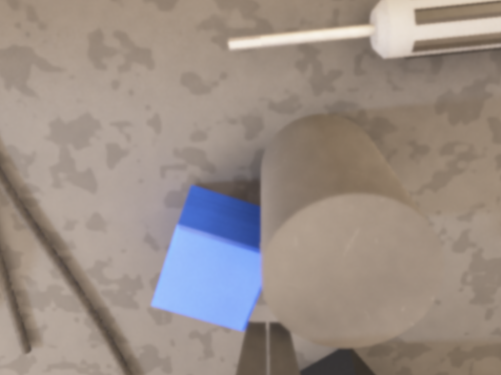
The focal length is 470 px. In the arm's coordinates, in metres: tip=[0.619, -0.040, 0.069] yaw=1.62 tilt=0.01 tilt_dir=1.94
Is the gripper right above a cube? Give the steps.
Cube: pixel (214, 261)
Spot straight below the gripper: (266, 234)
Error right in the image ≈ -0.017 m
Error up in the image ≈ 0.009 m (measured in the arm's xy plane; from this camera angle, the point appears below the landing spot)
Image right, in the arm's axes = (cos(yaw), sin(yaw)) = (cos(1.62), sin(1.62)) = (-0.049, 0.999)
Image up, in the arm's axes = (-sin(yaw), cos(yaw)) = (-0.999, -0.049)
Move = error right × image right + error up × image up = -0.017 × (-0.049, 0.999) + 0.009 × (-0.999, -0.049) = (-0.008, -0.017) m
New position = tip + move = (0.619, -0.040) + (-0.008, -0.017) = (0.611, -0.057) m
Distance to move = √((-0.008)² + (-0.017)²) = 0.019 m
Lined up (within 0.02 m)? 0.019 < 0.02, so yes
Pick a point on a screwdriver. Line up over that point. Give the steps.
Screwdriver: pixel (460, 20)
Spot straight below the gripper: (266, 234)
Error right in the image ≈ 0.057 m
Error up in the image ≈ 0.081 m
Image right, in the arm's axes = (cos(yaw), sin(yaw)) = (cos(1.62), sin(1.62)) = (-0.049, 0.999)
Image up, in the arm's axes = (-sin(yaw), cos(yaw)) = (-0.999, -0.049)
Move = error right × image right + error up × image up = 0.057 × (-0.049, 0.999) + 0.081 × (-0.999, -0.049) = (-0.084, 0.053) m
New position = tip + move = (0.619, -0.040) + (-0.084, 0.053) = (0.535, 0.013) m
Distance to move = √((-0.084)² + 0.053²) = 0.099 m
Already lined up (within 0.02 m)? 0.099 ≥ 0.02, so no
